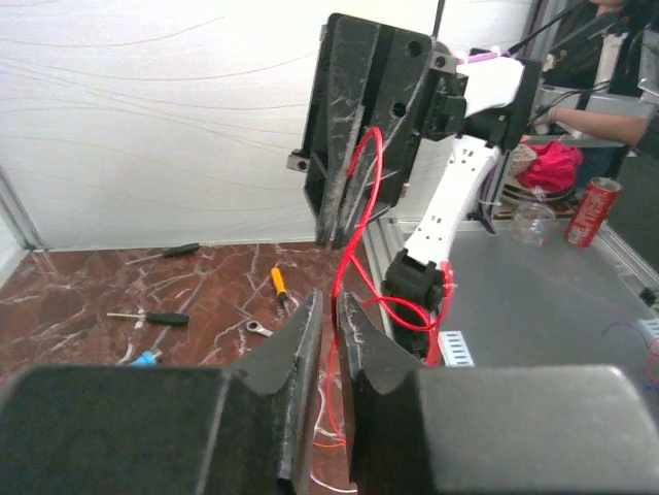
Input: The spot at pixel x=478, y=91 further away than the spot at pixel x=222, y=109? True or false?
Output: false
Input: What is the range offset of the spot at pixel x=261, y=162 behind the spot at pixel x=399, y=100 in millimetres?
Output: 604
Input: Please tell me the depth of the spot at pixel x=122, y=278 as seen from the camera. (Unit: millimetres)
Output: 770
